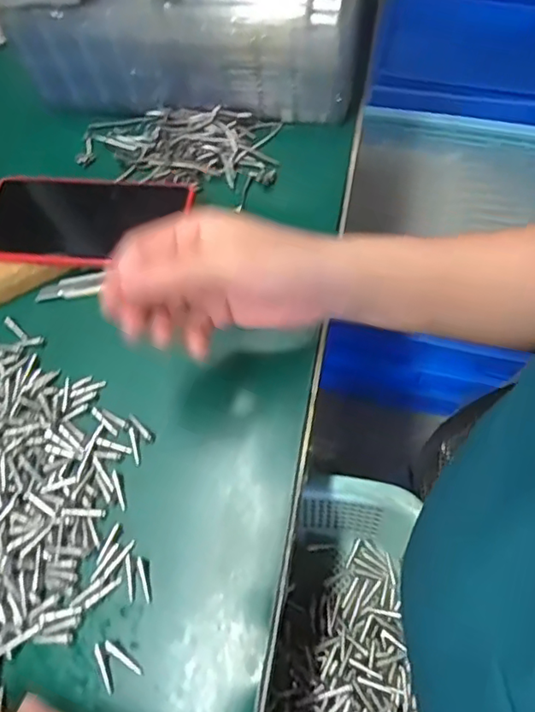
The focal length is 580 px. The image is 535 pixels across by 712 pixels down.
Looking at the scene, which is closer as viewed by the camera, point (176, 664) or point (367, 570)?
point (176, 664)

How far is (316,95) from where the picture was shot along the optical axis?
446mm

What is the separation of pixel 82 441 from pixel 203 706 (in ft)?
0.546

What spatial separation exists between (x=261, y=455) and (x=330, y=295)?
0.387 feet

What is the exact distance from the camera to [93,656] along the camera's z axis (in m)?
0.336

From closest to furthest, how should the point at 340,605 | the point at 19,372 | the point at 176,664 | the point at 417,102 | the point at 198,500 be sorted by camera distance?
the point at 176,664
the point at 198,500
the point at 19,372
the point at 340,605
the point at 417,102

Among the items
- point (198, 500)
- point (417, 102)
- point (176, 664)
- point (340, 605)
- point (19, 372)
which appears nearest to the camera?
point (176, 664)

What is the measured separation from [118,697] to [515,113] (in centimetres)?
121.1

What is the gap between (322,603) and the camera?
45.8cm

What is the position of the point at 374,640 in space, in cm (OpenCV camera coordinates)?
(7.8, 20.7, 44.2)

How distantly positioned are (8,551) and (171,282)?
0.195 metres

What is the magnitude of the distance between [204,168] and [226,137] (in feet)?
0.114

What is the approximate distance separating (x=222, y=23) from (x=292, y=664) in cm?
46.1

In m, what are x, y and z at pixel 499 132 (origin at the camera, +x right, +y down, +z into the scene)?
(0.324, -0.312, 0.782)

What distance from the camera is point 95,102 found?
0.483 metres

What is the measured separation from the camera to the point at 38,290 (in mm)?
427

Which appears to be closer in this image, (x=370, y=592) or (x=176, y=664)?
(x=176, y=664)

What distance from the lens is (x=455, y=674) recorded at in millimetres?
218

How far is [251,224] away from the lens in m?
0.303

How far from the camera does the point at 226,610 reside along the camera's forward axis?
0.338m

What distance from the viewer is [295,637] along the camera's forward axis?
44.0 centimetres

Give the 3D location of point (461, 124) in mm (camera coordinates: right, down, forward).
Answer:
(277, -331, 798)
